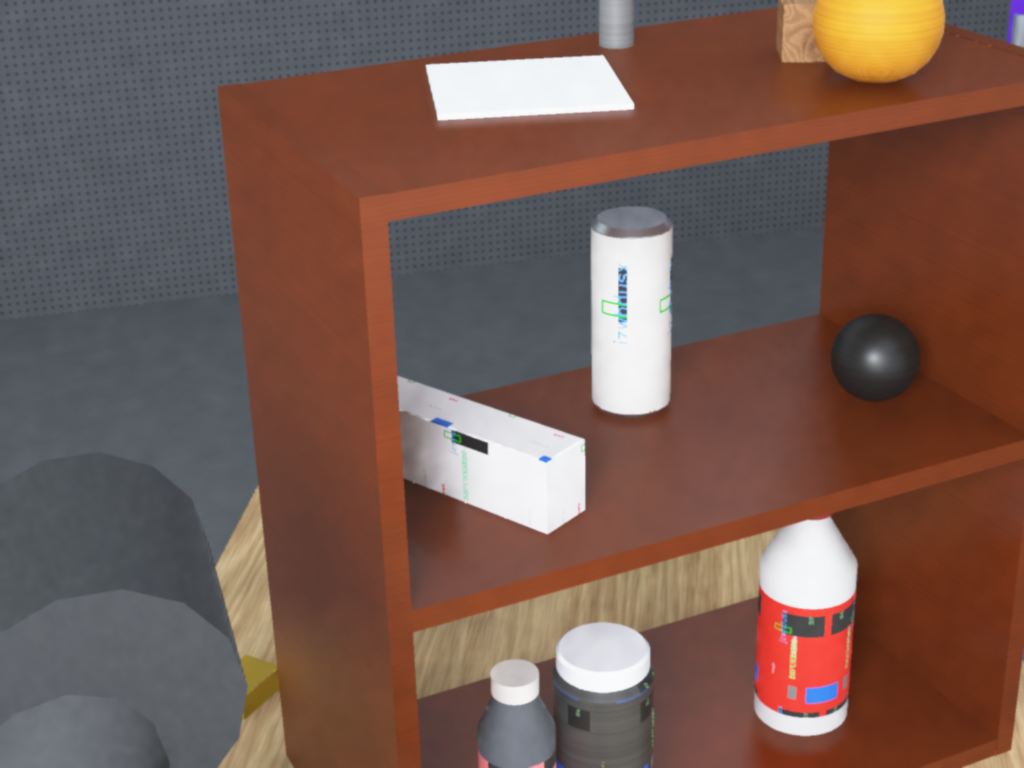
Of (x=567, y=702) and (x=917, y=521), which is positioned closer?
(x=567, y=702)

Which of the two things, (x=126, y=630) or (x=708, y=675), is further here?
(x=708, y=675)

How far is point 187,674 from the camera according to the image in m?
0.64

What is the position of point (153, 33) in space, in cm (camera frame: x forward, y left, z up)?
(373.2, 79.6, 77.8)

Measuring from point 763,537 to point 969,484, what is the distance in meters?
0.34

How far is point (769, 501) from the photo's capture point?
102.0 centimetres

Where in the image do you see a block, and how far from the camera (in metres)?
(796, 32), 1.014 metres

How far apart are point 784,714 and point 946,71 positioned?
47.0 centimetres

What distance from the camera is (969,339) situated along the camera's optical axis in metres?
1.12

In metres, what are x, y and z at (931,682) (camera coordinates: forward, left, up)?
(1.247, -0.311, -0.221)

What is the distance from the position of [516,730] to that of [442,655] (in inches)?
11.48

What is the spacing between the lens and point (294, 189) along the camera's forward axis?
2.975 ft

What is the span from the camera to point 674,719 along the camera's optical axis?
1.22m

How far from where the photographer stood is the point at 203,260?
397.5cm

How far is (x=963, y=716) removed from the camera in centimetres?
121.4

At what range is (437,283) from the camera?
405.3 cm

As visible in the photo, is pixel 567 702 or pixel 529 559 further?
pixel 567 702

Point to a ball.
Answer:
(875, 357)

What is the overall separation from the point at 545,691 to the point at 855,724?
0.745ft
